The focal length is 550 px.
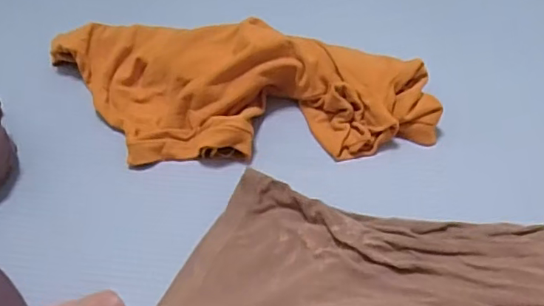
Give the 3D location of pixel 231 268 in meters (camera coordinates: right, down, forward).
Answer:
(-0.032, 0.091, 0.427)

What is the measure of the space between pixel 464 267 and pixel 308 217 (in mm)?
126

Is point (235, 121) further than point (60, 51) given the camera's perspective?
No

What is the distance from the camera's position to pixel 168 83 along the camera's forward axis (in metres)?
0.572

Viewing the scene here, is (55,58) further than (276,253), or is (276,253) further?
(55,58)

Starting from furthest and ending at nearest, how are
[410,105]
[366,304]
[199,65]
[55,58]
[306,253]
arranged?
[55,58], [199,65], [410,105], [306,253], [366,304]

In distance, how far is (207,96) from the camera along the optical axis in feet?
1.755

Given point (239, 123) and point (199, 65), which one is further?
point (199, 65)

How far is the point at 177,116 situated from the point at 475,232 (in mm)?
295

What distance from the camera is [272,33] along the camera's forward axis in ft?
1.767

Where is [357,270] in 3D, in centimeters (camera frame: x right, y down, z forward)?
(6.4, 8.9, 41.1)

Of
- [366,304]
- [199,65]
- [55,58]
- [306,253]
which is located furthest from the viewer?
[55,58]

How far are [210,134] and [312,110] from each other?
0.351ft

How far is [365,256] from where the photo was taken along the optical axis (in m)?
0.420

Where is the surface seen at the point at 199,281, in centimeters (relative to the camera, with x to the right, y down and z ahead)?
(-5.5, 9.9, 41.9)

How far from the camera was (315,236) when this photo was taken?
441 mm

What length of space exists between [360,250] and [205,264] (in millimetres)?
122

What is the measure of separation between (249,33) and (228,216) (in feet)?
0.619

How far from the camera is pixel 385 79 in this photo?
0.519m

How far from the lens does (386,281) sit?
0.405m

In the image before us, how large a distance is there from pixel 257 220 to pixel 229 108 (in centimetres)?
13.5

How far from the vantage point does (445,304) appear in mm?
390

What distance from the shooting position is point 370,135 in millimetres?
511
